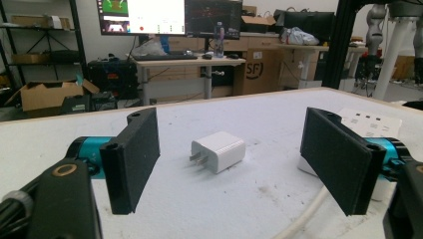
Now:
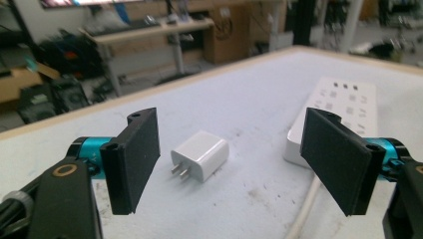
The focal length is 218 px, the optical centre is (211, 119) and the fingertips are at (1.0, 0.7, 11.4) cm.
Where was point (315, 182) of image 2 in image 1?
[324, 189]
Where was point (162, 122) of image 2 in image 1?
[186, 125]
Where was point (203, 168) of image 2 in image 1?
[219, 159]
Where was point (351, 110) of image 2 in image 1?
[371, 134]
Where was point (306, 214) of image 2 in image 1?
[312, 212]
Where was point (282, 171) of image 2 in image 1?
[295, 177]
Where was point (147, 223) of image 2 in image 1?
[160, 195]
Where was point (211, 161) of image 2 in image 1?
[227, 154]
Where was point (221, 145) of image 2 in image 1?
[240, 143]
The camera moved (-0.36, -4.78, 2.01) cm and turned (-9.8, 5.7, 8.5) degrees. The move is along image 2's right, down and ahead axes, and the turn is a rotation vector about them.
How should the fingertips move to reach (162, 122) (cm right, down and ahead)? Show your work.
In image 1: (186, 125)
Lens distortion: small
With the camera's turn undone = (186, 125) rotated by (9.8, -5.7, -8.5) degrees = (162, 93)
Disparity in y = 93 − 122 = -29 px
Pixels from centre = 93 − 119 = -26 px
Depth = (focal length × move down − pixels from centre × move ahead) / disparity = (218 × (-4.78) − (-26) × 2.01) / (-29) = (-1042.04 − (-52.26)) / (-29) = -989.78 / (-29) = 34.1 cm
Right of the camera ≈ -7.8 cm
Down from the camera ≈ 0.6 cm
Offset = (right, down, depth) − fingertips = (-7.8, 0.6, 34.1) − (1.0, 0.7, 11.4) = (-8.8, -0.1, 22.7) cm
Would closing now pinch that exact spot? no
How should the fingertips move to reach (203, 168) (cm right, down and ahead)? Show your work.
In image 1: (219, 159)
Lens distortion: small
With the camera's turn undone = (219, 159) rotated by (9.8, -5.7, -8.5) degrees = (200, 121)
Disparity in y = 121 − 168 = -47 px
Pixels from centre = 121 − 119 = 2 px
Depth = (focal length × move down − pixels from centre × move ahead) / disparity = (218 × (-4.78) − 2 × 2.01) / (-47) = (-1042.04 − 4.02) / (-47) = -1046.06 / (-47) = 22.3 cm
Right of the camera = (x − centre x) × depth / focal length = (203 − 211) × 22.3 / 218 = -0.8 cm
Down from the camera = (y − centre y) × depth / focal length = (168 − 119) × 22.3 / 218 = 5.0 cm
Offset = (right, down, depth) − fingertips = (-0.8, 5.0, 22.3) − (1.0, 0.7, 11.4) = (-1.8, 4.3, 10.9) cm
Would closing now pinch that exact spot? no
